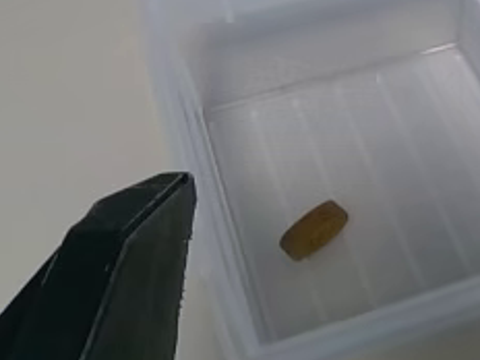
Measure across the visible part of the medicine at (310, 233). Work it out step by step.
Physical span ≈ 2.0 cm
Opposite edges: (286, 253), (343, 208)
Apparent span = √((343 - 286)² + (253 - 208)²) = 73 px
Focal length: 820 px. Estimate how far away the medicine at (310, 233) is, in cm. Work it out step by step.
Distance from the camera = focal length × physical span / apparent span = 820 × 2.0 / 73 = 22.5 cm
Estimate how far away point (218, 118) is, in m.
0.25
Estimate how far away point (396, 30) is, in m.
0.26
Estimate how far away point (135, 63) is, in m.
0.26
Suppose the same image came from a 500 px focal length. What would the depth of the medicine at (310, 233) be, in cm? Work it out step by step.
Distance from the camera = focal length × physical span / apparent span = 500 × 2.0 / 73 = 13.7 cm
